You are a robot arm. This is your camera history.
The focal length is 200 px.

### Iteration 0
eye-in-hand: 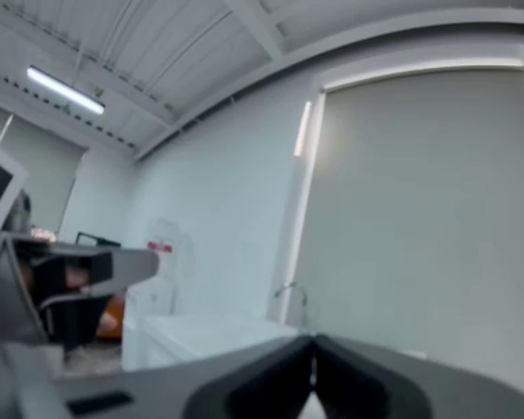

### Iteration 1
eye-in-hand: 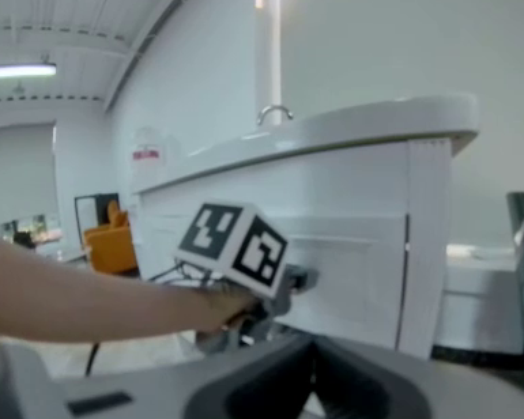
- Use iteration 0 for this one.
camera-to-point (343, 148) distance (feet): 4
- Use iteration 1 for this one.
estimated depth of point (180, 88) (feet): 5
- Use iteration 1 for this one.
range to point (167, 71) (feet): 6
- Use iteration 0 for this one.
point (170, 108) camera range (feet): 9
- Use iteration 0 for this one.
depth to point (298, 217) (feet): 4
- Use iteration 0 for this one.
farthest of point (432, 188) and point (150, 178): point (150, 178)
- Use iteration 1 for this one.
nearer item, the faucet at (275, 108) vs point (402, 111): point (402, 111)
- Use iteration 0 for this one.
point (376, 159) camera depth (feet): 3
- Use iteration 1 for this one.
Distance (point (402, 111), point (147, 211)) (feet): 3
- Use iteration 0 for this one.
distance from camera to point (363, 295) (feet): 3
